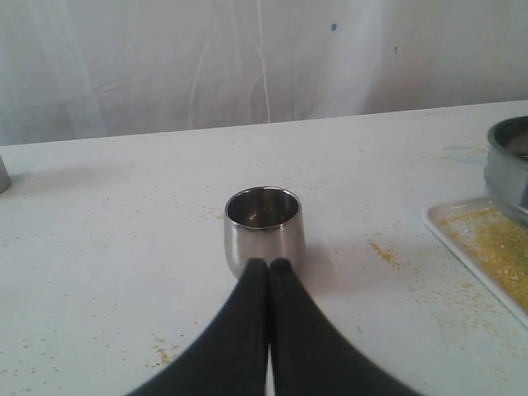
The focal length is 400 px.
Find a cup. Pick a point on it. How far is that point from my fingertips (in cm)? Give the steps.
Where the fingertips would meet: pixel (268, 288), depth: about 12.0 cm
Cup: pixel (262, 216), depth: about 38.6 cm
Forward = object depth - fingertip depth = 38.6 - 12.0 = 26.6 cm
Right of the fingertips: about -0.2 cm
Down from the fingertips: about 0.3 cm
Straight-line distance = sqrt(forward^2 + right^2 + down^2) = sqrt(26.6^2 + (-0.2)^2 + 0.3^2) = 26.6 cm
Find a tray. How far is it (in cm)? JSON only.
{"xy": [488, 242], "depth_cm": 40.6}
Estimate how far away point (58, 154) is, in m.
0.687
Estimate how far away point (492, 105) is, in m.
0.730
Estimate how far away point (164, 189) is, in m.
0.546
